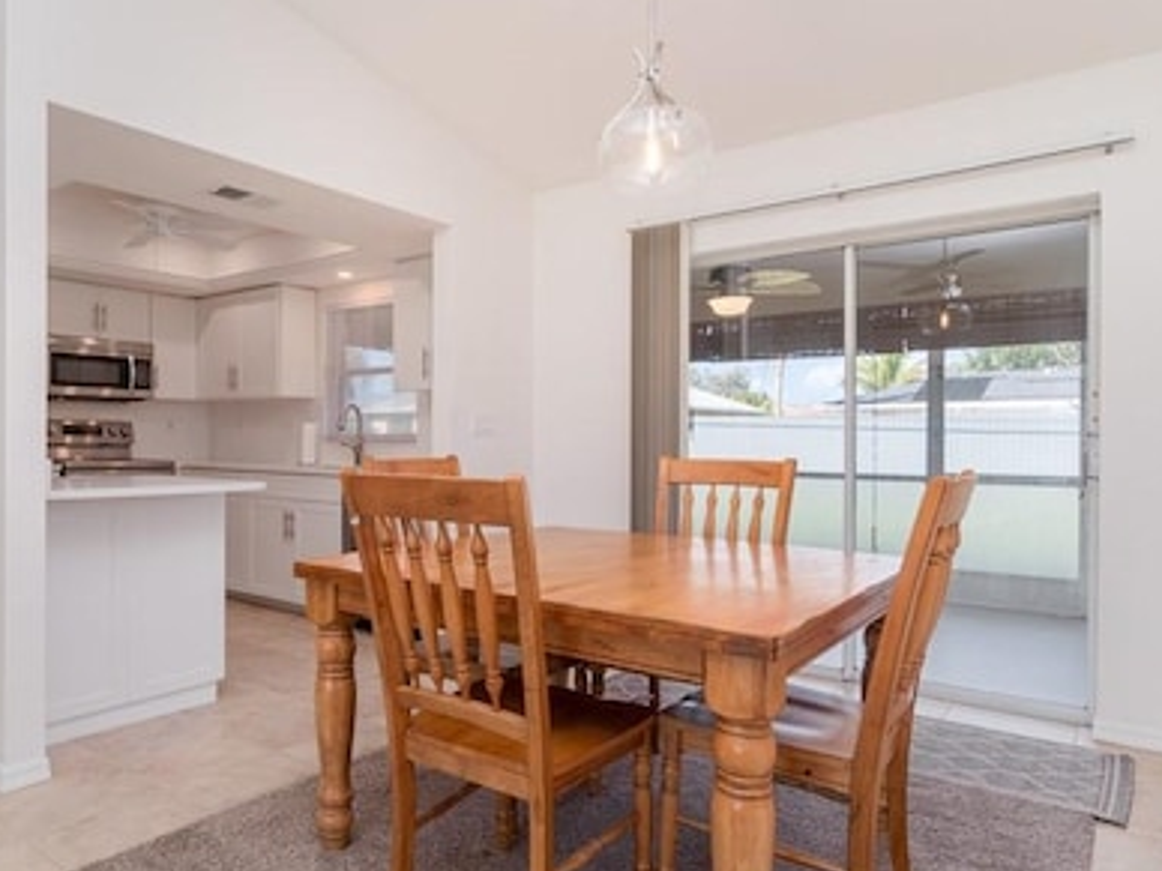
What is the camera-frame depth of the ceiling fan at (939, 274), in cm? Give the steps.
Edge pixels: (904, 294), (985, 249)
Real size across the view ≈ 39.7 cm
Size in pixels = √((985 − 904)² + (294 − 249)²) = 93 px
Focal length ≈ 870 px
Depth = focal length × real size ÷ size in pixels = 870 × 39.7 ÷ 93 = 371.4 cm
